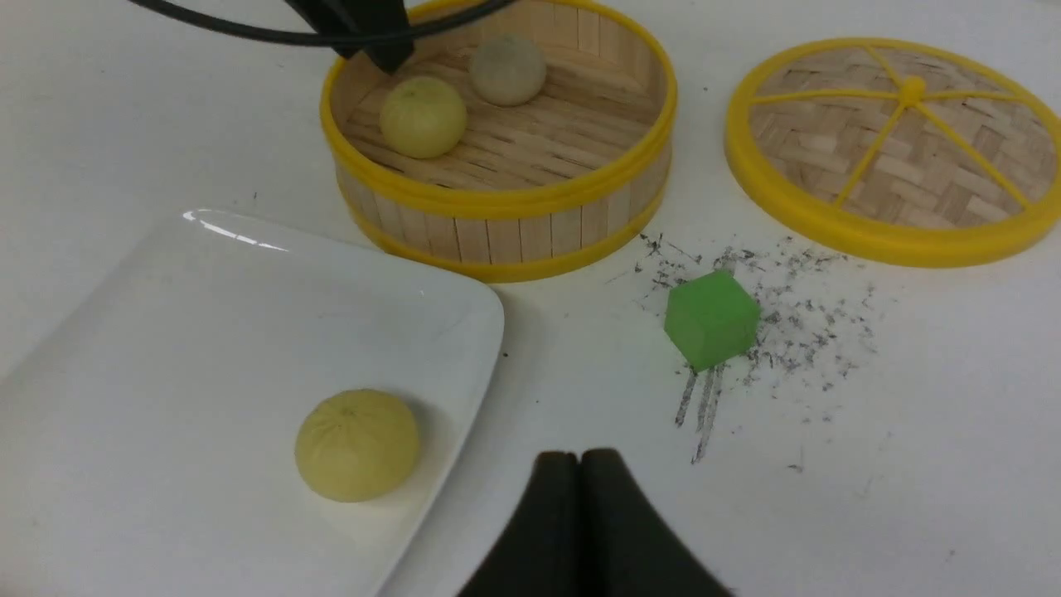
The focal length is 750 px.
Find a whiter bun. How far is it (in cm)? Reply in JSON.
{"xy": [508, 70], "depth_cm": 50.0}
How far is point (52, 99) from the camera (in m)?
0.593
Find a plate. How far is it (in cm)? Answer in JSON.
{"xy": [166, 349], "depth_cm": 41.8}
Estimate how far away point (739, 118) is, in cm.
51.6
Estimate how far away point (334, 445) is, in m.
0.330
